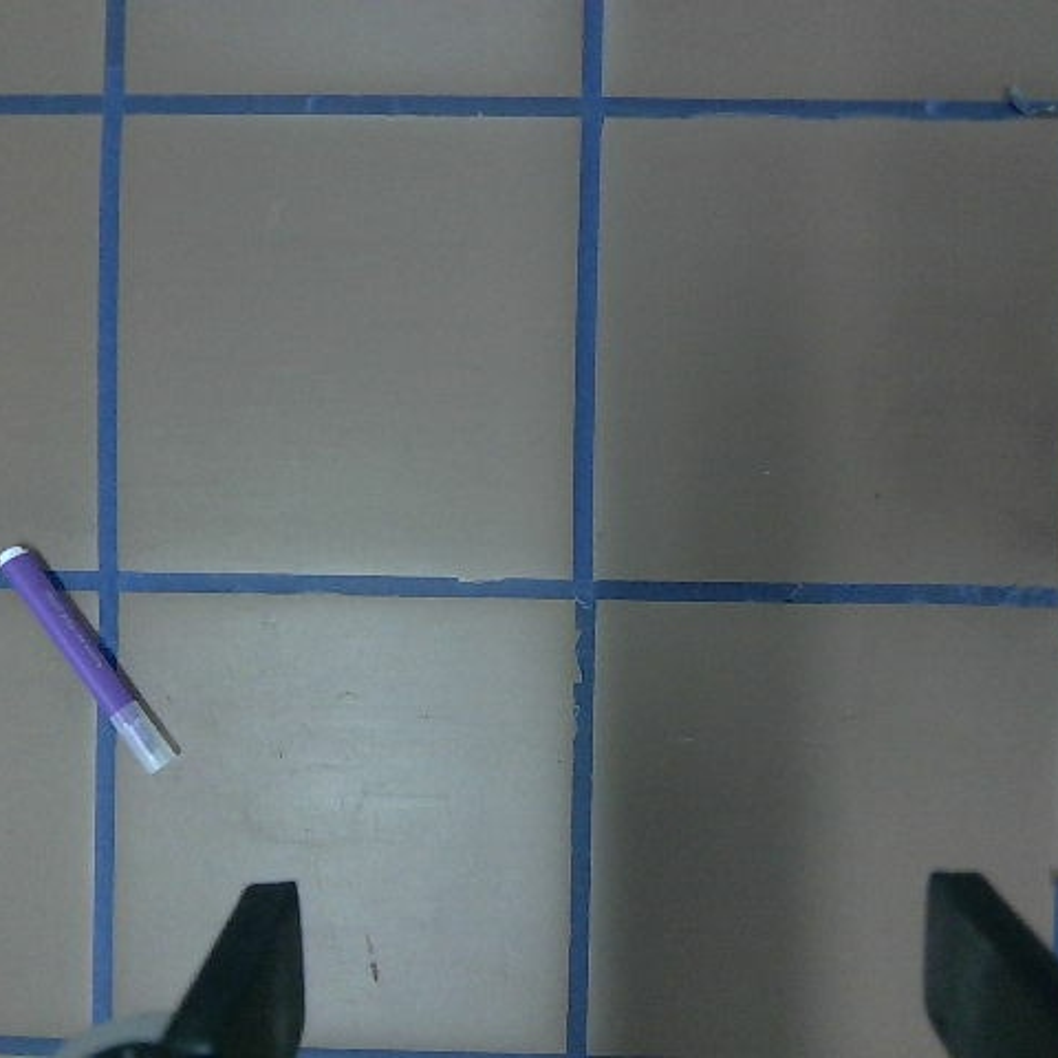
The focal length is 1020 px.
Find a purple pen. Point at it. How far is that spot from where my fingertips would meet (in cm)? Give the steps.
Where the fingertips would meet: pixel (607, 899), depth ≈ 16.0 cm
Purple pen: pixel (25, 571), depth ≈ 51.6 cm
Forward = object depth - fingertip depth = 51.6 - 16.0 = 35.6 cm
Right of the fingertips ≈ -26.6 cm
Down from the fingertips ≈ -3.8 cm
Distance = √(forward² + right² + down²) = √(35.6² + (-26.6)² + (-3.8)²) = 44.6 cm
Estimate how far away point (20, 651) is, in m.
0.522
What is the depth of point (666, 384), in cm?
51.0
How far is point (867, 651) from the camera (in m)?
0.509
